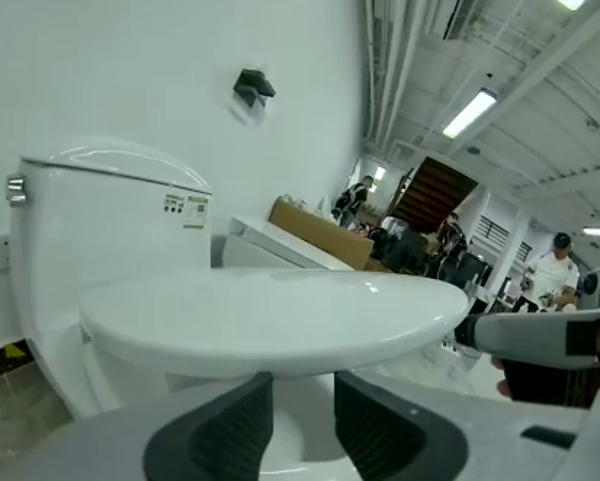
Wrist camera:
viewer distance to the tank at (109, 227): 0.29m
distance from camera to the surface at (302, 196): 2.31m
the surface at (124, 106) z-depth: 0.46m
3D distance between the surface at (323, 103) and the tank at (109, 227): 1.90m
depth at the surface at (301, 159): 1.84m
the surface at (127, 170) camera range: 0.30m
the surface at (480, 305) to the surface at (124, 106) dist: 4.93m
